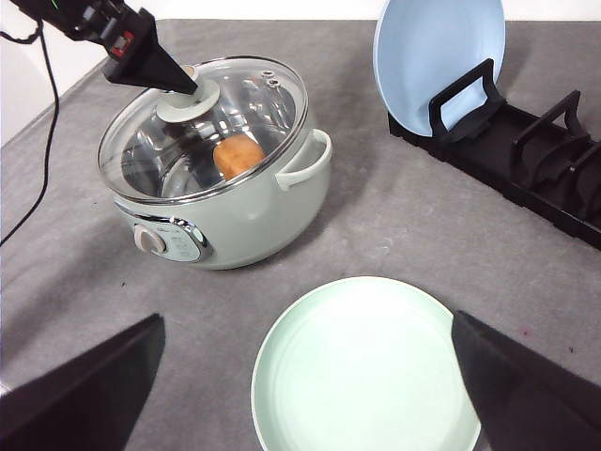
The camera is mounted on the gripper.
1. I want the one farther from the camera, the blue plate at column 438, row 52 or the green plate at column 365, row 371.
the blue plate
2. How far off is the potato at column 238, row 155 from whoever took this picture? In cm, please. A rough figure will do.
48 cm
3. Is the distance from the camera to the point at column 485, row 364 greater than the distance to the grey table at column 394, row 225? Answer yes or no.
no
